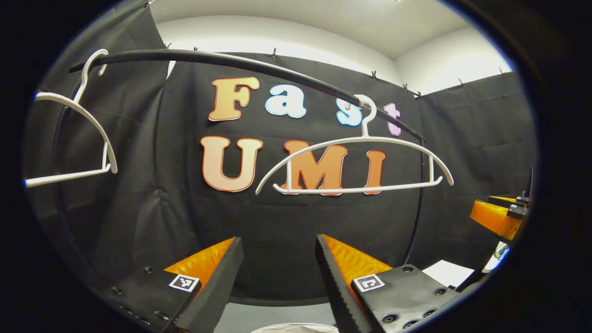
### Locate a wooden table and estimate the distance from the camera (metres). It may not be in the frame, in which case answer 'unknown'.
unknown

